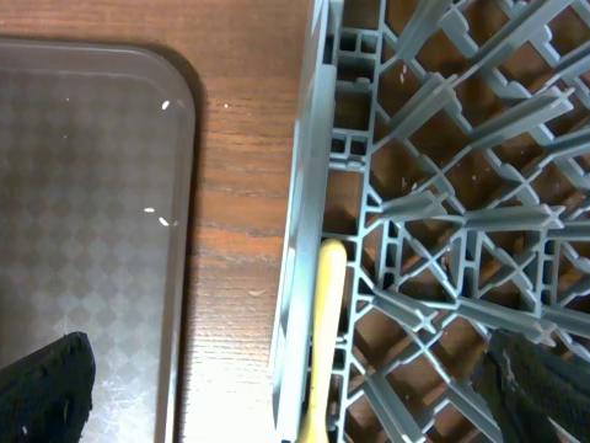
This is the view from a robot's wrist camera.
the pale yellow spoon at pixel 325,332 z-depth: 9 inches
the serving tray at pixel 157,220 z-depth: 10 inches
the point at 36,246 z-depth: 10 inches
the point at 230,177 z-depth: 10 inches
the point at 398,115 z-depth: 9 inches
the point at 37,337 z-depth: 10 inches
